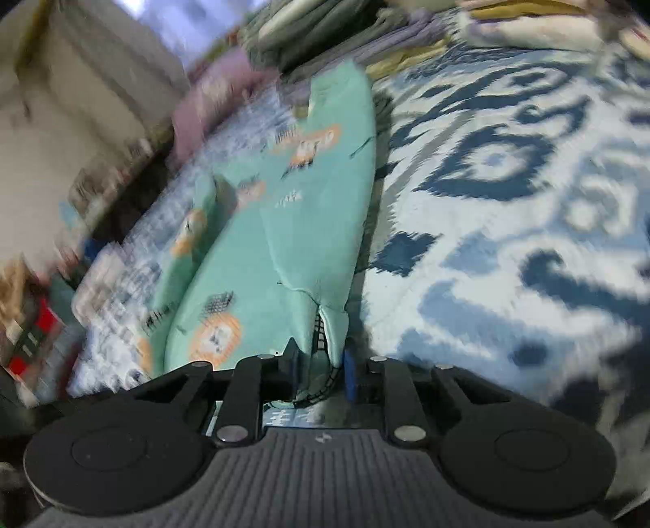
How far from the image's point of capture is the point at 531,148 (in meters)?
0.147

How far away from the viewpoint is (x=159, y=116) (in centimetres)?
170.5

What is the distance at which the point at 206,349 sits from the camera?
0.208m

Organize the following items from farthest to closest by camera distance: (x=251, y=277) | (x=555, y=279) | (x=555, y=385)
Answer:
1. (x=251, y=277)
2. (x=555, y=279)
3. (x=555, y=385)

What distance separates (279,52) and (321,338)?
480 millimetres

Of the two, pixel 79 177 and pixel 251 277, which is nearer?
pixel 251 277

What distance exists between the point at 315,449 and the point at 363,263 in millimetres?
138

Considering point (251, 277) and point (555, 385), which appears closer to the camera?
point (555, 385)

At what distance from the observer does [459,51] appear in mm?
304

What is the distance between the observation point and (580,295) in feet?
0.300

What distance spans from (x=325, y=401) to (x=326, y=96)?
1.038 feet

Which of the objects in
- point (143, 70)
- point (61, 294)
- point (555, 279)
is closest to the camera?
point (555, 279)

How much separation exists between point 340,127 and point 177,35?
201.0cm

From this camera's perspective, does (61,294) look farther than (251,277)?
Yes

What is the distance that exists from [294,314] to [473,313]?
80 mm

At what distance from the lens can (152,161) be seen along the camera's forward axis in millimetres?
1762

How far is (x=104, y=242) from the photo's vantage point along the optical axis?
4.569 ft

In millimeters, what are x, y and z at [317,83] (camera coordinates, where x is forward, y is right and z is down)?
(329, -5, -242)

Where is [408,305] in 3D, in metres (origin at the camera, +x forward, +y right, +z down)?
(0.146, 0.043, 0.015)

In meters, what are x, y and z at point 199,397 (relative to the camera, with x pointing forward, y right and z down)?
(0.073, -0.033, 0.033)

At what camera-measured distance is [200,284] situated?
269 millimetres

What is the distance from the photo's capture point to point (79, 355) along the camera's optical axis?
53.1 centimetres

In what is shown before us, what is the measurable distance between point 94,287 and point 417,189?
74.5cm
